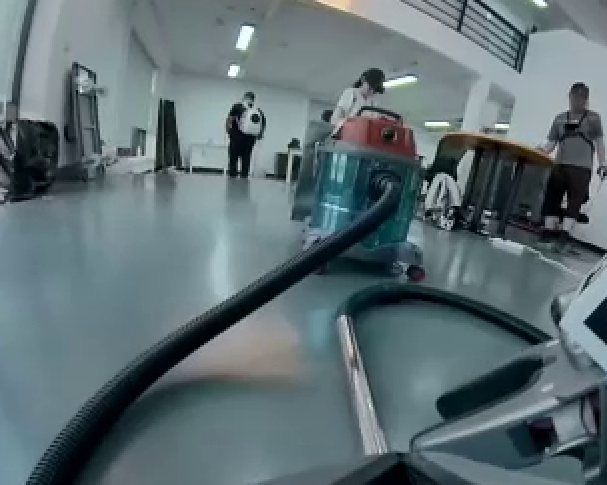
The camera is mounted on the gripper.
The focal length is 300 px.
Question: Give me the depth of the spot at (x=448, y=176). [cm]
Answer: The spot at (x=448, y=176) is at a depth of 233 centimetres.

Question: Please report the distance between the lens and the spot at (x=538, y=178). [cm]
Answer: The spot at (x=538, y=178) sits 350 centimetres from the camera.

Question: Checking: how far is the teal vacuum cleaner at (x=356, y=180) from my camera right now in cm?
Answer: The distance between the camera and the teal vacuum cleaner at (x=356, y=180) comes out to 78 centimetres.

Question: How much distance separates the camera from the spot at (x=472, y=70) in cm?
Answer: The depth of the spot at (x=472, y=70) is 431 centimetres.

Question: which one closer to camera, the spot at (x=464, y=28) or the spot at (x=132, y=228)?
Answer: Between the spot at (x=464, y=28) and the spot at (x=132, y=228), the lens is nearest to the spot at (x=132, y=228).

